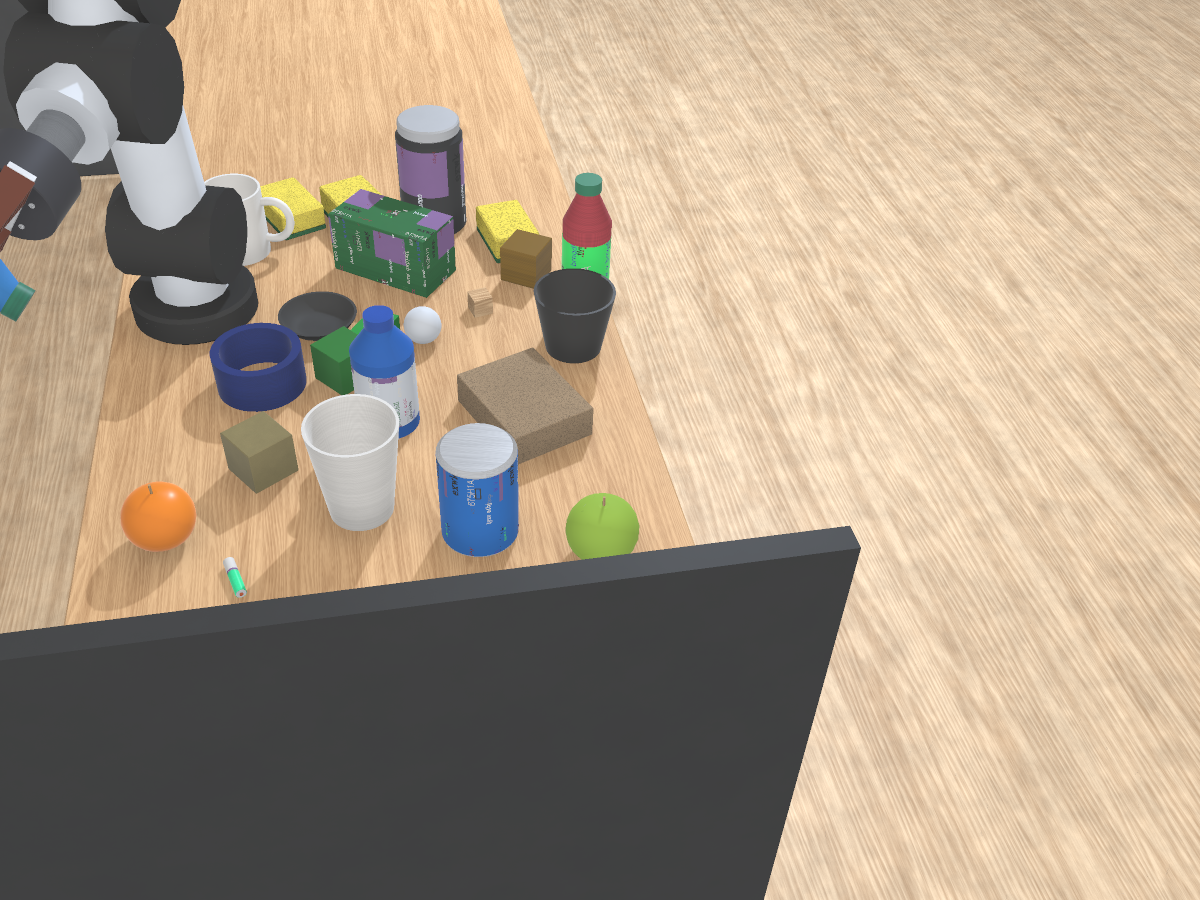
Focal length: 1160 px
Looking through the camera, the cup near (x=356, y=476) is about 1.05 m away.
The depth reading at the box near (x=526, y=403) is 1.21 m.
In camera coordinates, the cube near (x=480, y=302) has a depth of 1.37 m.
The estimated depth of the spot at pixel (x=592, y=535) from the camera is 1.05 m.
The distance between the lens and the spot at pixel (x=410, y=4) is 2.08 m.
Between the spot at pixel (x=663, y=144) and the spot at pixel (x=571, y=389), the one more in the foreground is the spot at pixel (x=571, y=389).
